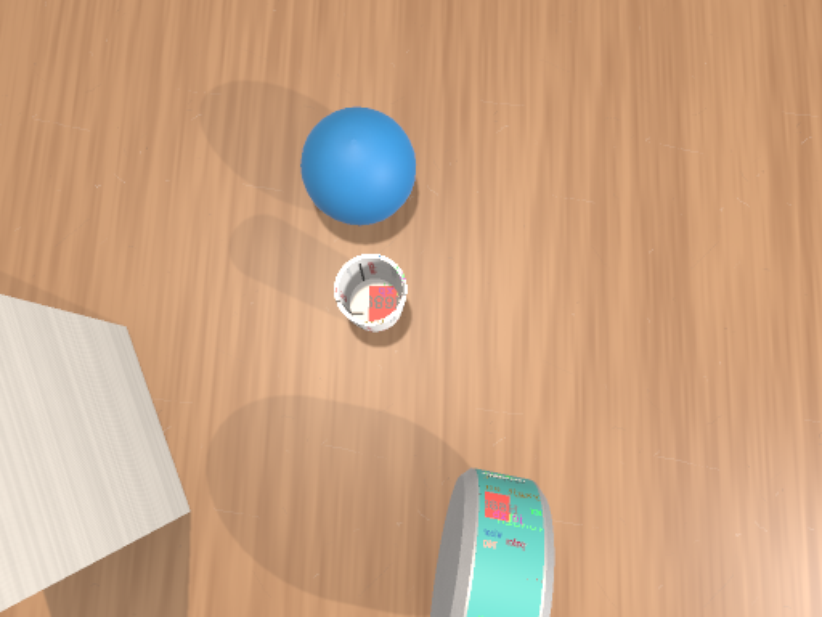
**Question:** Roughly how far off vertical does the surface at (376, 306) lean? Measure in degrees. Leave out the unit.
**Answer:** 90

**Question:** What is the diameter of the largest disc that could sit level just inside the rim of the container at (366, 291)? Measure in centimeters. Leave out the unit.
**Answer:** 2.9

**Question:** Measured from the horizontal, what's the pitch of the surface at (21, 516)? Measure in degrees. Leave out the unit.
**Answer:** 90

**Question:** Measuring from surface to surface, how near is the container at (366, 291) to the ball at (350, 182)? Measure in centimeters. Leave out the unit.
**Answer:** 2.0

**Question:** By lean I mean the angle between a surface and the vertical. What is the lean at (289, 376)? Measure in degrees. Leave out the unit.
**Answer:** 90

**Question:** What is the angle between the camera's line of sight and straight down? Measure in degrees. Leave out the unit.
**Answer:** 9

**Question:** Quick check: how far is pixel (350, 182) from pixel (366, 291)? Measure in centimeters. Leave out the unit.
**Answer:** 6.2

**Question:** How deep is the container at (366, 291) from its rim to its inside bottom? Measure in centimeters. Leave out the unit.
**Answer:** 3.8

